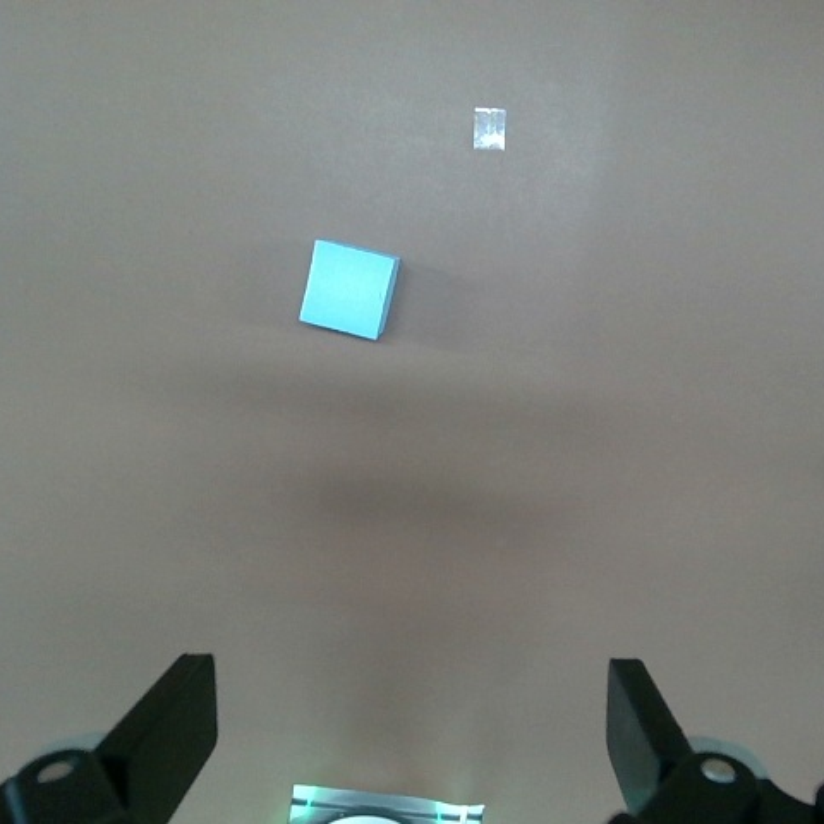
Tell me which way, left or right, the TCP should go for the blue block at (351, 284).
The answer is left.
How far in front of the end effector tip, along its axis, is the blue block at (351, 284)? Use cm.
Around 34.4 cm to go.
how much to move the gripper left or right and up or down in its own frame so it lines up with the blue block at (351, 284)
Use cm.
Shift 6.9 cm to the left and 13.3 cm up.
